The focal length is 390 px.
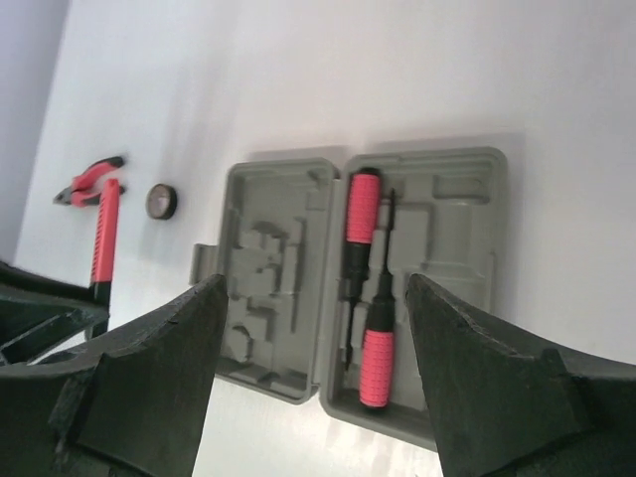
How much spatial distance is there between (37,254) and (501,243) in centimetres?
67.9

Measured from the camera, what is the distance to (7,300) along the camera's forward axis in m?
0.291

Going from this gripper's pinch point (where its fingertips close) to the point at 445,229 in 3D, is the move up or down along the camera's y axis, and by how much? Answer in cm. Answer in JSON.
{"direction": "up", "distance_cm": 2.3}

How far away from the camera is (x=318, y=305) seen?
31.2cm

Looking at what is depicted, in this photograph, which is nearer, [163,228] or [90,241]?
[163,228]

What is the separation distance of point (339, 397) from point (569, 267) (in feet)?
0.603

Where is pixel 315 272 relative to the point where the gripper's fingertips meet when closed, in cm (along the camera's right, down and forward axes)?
(-0.3, 1.2, 17.7)

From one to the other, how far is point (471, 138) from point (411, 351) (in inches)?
6.33

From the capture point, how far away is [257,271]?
0.359 m

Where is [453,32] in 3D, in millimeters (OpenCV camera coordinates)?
(104, -161, 301)

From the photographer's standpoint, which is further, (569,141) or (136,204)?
(136,204)

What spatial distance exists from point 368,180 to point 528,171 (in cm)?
11.1

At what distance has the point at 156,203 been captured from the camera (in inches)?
18.11

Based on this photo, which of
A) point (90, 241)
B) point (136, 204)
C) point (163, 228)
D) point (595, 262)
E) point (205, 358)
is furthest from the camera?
point (90, 241)

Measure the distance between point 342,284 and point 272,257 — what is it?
3.17 inches

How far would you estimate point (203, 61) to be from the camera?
0.458 meters

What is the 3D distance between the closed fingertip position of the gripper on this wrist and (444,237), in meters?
0.152

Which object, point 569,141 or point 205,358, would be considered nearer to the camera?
point 205,358

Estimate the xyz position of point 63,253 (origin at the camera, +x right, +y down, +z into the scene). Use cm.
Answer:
(-38.6, 2.4, 57.5)

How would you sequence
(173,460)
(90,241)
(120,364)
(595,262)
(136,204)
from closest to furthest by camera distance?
(120,364) → (173,460) → (595,262) → (136,204) → (90,241)

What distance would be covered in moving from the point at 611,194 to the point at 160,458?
10.73 inches

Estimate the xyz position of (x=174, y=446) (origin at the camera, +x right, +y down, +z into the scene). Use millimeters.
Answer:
(-36, 52, 95)

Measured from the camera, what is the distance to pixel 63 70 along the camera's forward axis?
0.651 meters

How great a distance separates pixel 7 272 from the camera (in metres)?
0.316

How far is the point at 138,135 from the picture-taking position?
1.669ft

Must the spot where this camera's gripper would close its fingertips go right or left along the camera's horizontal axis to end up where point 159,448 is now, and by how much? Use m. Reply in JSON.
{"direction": "left", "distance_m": 0.034}

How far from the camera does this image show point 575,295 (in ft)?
0.784
